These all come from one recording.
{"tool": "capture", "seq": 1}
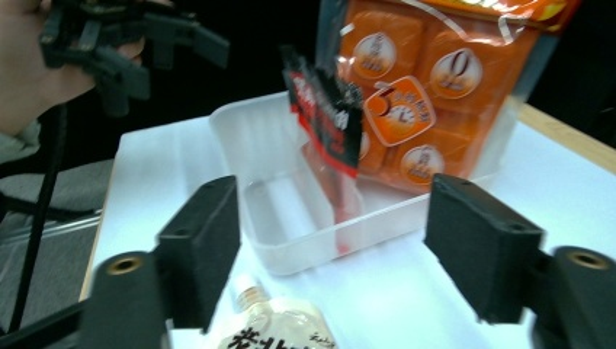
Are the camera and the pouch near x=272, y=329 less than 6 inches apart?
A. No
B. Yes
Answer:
A
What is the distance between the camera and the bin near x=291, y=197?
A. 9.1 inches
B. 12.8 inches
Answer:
B
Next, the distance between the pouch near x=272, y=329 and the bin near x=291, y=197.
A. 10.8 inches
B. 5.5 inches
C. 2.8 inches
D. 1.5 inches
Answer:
B
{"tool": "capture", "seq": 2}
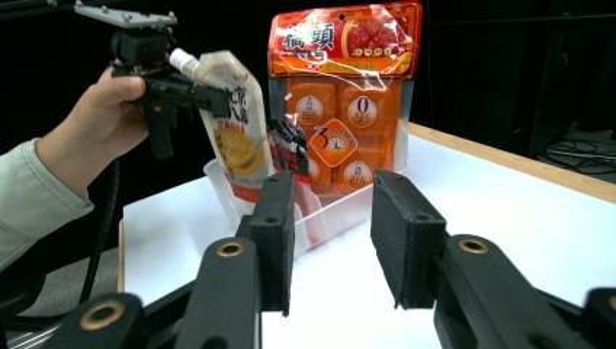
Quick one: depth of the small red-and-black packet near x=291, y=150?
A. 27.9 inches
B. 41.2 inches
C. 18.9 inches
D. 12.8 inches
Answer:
D
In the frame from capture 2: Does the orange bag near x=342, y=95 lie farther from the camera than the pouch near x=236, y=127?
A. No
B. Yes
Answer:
B
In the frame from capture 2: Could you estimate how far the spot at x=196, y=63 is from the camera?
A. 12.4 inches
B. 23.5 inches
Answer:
A
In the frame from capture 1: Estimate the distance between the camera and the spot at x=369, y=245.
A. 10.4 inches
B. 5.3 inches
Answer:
A
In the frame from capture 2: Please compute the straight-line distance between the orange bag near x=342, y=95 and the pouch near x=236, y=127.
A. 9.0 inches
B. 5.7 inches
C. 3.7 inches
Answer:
B
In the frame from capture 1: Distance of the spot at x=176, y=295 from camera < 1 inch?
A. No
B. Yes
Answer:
A
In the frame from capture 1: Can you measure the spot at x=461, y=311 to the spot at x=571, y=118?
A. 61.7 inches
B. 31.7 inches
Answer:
A
